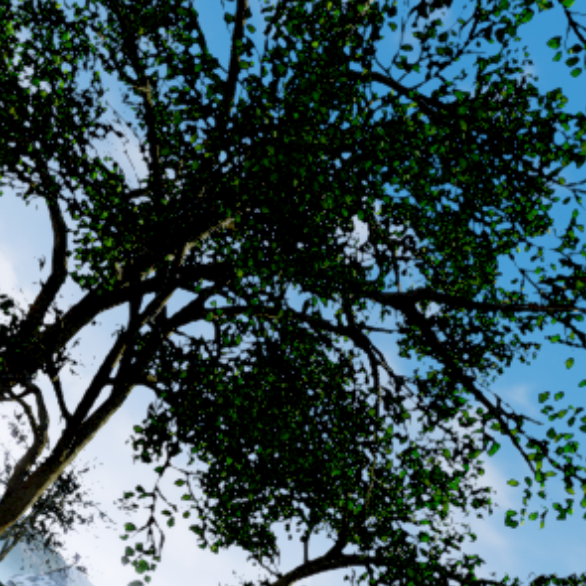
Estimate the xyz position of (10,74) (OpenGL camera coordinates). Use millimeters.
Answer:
(-5761, 4294, -13362)

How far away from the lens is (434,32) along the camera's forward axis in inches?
231

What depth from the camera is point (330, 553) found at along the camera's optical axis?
22789mm

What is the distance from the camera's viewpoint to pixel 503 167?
18.2 meters

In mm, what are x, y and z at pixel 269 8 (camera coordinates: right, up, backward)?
(-799, 8037, -20034)

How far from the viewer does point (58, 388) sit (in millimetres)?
11021

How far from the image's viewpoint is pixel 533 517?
10.7 meters

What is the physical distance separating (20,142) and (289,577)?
639 inches

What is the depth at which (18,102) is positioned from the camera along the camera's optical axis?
12.1m

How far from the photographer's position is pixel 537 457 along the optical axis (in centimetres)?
1146

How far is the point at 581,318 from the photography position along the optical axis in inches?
497

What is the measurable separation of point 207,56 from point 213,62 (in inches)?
5.4

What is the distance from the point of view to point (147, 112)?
462 inches

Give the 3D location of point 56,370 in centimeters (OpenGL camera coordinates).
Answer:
(-422, -142, -1095)
